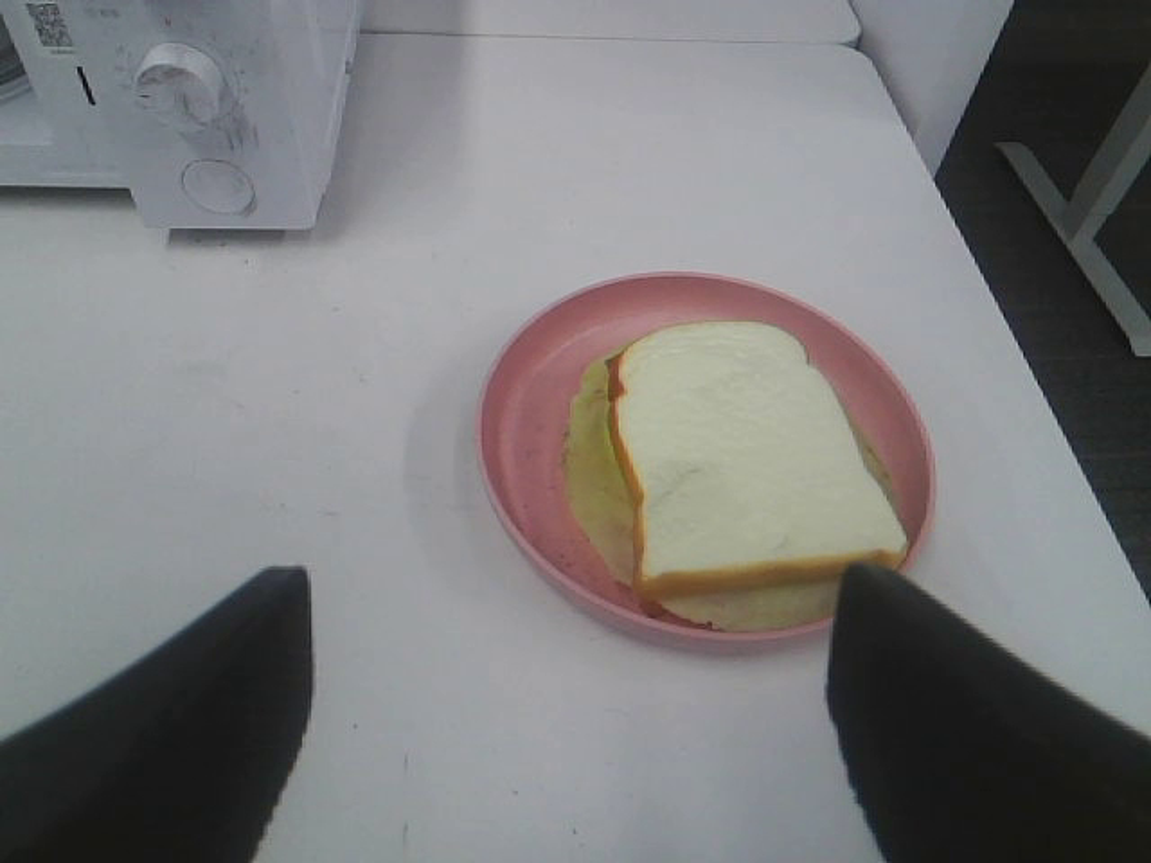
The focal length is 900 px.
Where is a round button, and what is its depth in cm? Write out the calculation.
Pixel: (218, 184)
Edge pixels: (184, 186), (252, 186)
Size in pixels = 252 - 184 = 68 px
Actual size ≈ 3.5 cm
Depth = focal length * actual size / size in pixels = 900 * 3.5 / 68 = 46.3 cm
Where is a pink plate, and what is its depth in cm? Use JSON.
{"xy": [533, 382], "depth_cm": 45.0}
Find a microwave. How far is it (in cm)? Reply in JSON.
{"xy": [202, 106], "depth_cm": 42.6}
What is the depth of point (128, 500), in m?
0.409
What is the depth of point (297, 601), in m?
0.111
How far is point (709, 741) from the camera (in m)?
0.352
